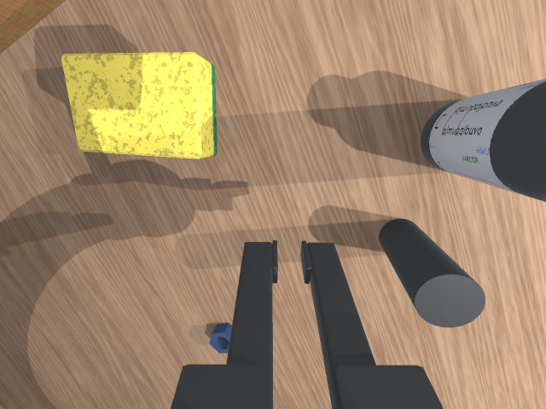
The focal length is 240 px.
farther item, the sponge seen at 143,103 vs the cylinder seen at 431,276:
the sponge
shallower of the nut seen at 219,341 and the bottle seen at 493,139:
the bottle
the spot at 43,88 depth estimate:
0.218 m
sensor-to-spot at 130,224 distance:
0.243 m
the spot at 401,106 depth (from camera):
0.170 m
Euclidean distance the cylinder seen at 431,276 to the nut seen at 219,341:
0.223 m
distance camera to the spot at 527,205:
0.173 m
